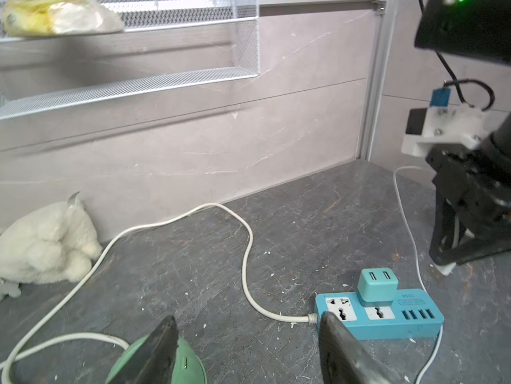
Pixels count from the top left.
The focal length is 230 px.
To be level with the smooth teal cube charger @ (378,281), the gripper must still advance 0.163m.
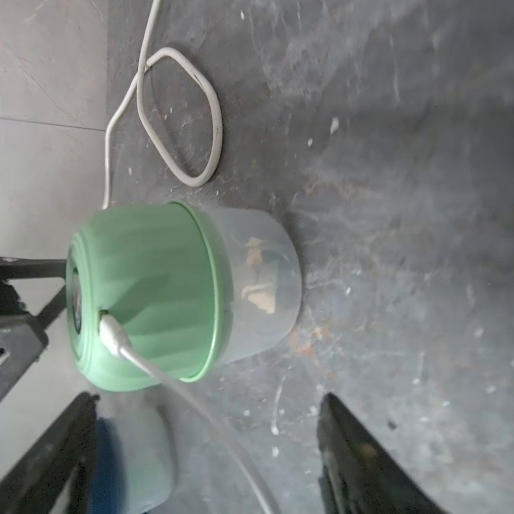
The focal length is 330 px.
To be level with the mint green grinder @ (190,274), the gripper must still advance 0.061m.
